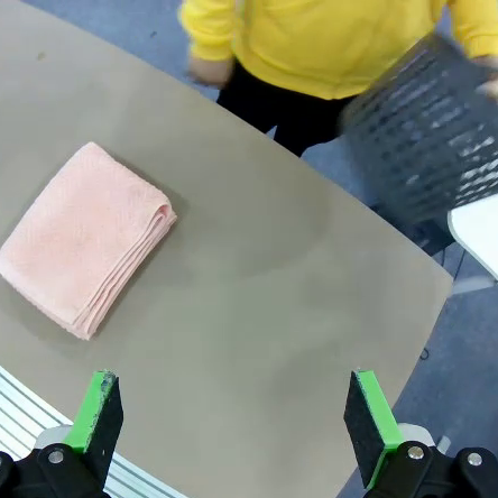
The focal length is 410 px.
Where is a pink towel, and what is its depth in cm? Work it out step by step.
Position in the image: (99, 219)
Edges: (35, 305), (132, 173)
Apparent span = sqrt((132 - 35)**2 + (305 - 173)**2) = 164 px
Actual span ~ 24.6 cm
Depth = focal length * actual span / apparent span = 410 * 24.6 / 164 = 61.5 cm
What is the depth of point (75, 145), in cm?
66.6
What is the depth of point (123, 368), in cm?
62.0
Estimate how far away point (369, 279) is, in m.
0.690
